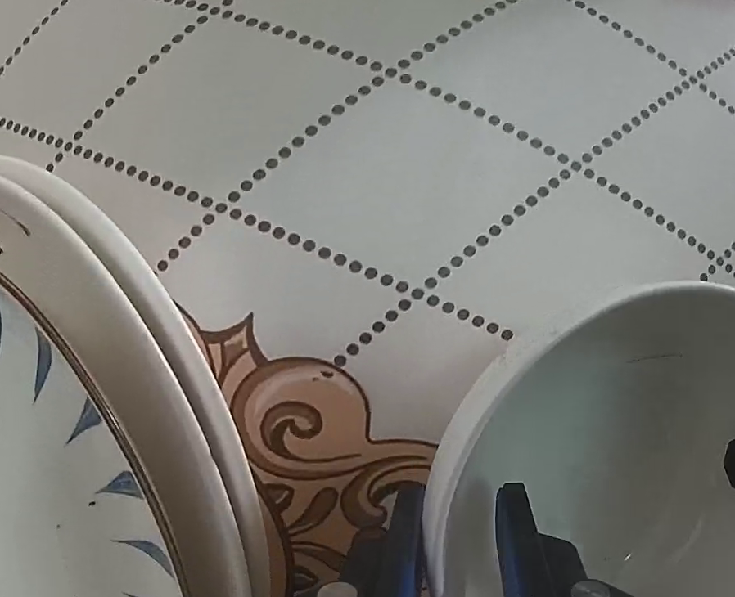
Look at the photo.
The distance between the camera and pixel x=437, y=358 comes out to 16 cm.
The brown scroll motif at pixel x=307, y=431 has a depth from the camera of 16 cm.
Looking through the camera, the round table at pixel x=453, y=121 is about 15 cm away.
Along the camera's viewing axis, pixel x=189, y=195 is 16 cm out.
The estimated depth of pixel x=364, y=393 from the camera is 16 cm.
The photo places pixel x=303, y=36 at a depth of 15 cm.
